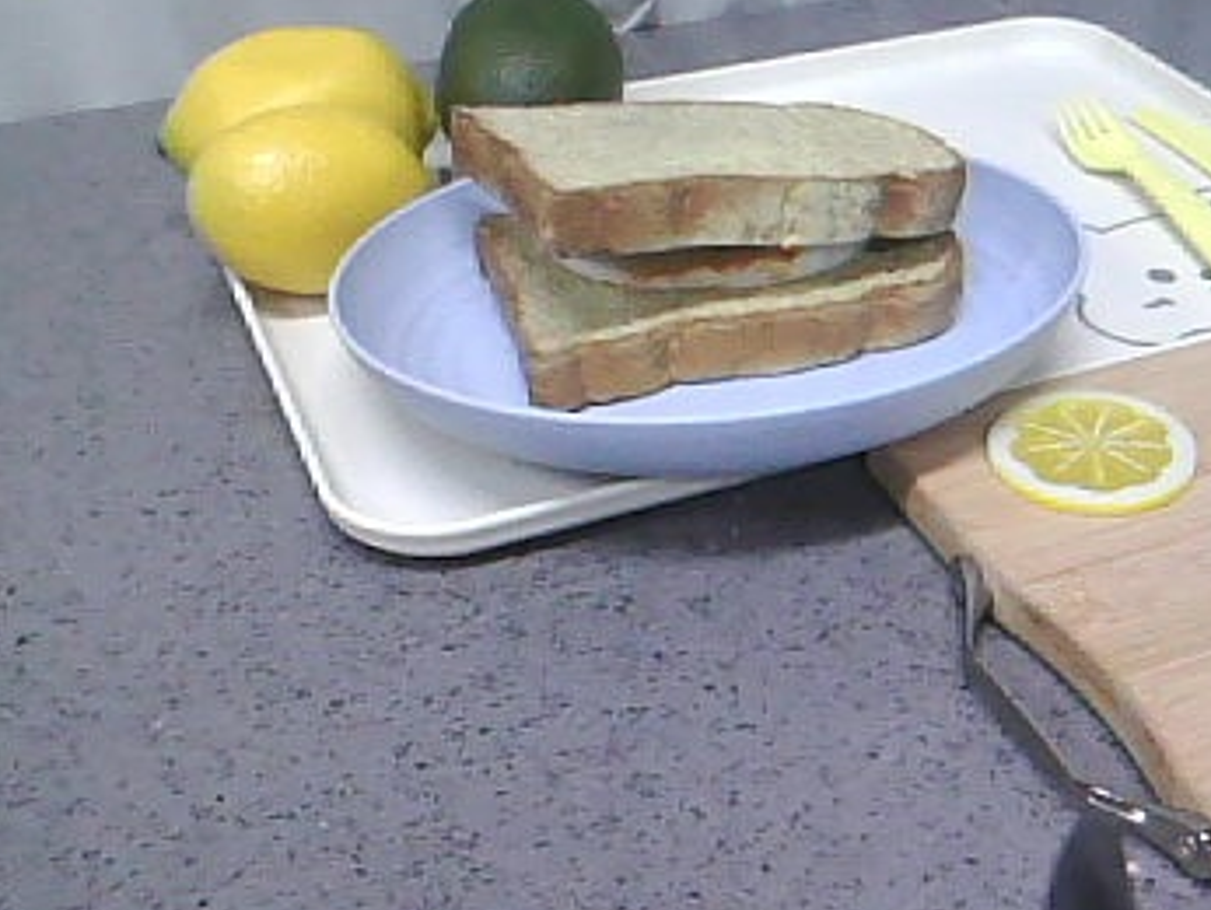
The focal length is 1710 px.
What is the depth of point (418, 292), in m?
0.549
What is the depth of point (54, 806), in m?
0.395
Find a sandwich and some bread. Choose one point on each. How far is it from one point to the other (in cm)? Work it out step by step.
Sandwich: pixel (673, 243), depth ≈ 47.2 cm
Bread: pixel (603, 341), depth ≈ 48.0 cm
Gap in the image plane ≈ 3.2 cm
Depth gap = 48.0 − 47.2 = 0.8 cm
Total distance = √(gap in the image plane² + depth gap²) = √(3.2² + 0.8²) = 3.3 cm
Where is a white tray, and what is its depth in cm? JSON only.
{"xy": [400, 488], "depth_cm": 48.6}
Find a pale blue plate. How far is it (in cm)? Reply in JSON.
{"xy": [418, 320], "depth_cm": 54.3}
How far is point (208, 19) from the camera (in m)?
0.701
